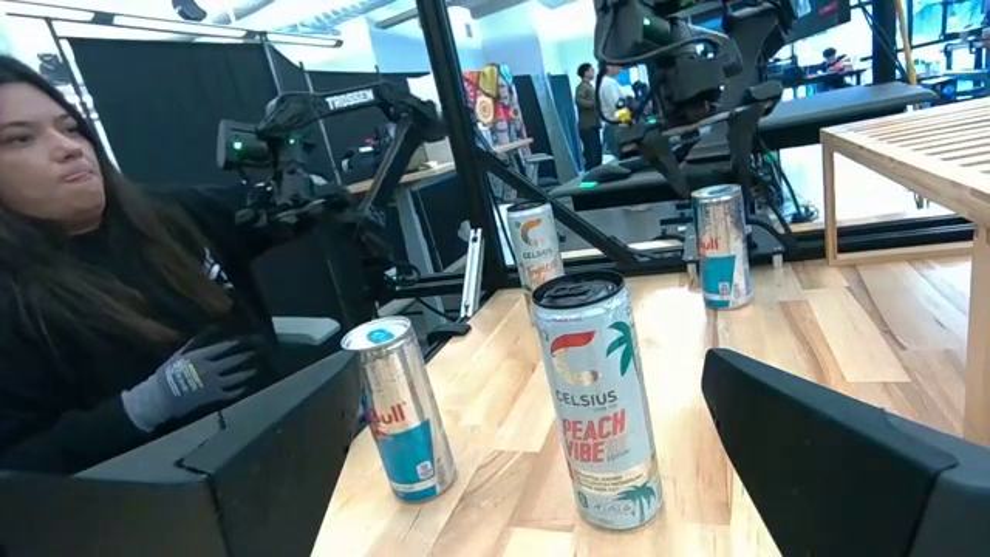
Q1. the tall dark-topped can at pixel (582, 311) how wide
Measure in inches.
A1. 2.1in

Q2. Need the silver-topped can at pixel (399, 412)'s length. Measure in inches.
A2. 5.6in

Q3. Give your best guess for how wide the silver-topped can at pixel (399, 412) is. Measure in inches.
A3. 2.0in

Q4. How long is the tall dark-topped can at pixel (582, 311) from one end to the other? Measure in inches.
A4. 6.3in

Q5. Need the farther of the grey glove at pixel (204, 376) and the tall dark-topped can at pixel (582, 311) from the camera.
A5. the grey glove

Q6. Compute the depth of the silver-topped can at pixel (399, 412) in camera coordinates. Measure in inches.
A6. 14.3in

